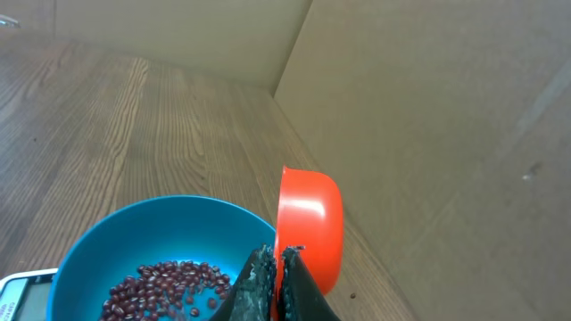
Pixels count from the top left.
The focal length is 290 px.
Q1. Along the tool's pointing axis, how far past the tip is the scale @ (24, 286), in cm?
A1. About 9.7cm, forward only.

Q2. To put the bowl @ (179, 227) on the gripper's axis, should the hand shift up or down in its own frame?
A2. The gripper should go down.

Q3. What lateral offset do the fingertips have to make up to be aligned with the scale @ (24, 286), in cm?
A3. Roughly 21.2cm left for the scale @ (24, 286).

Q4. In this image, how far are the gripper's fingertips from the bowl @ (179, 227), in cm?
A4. The gap is 20.5cm.

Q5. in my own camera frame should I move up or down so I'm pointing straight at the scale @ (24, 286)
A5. Down, in the image.

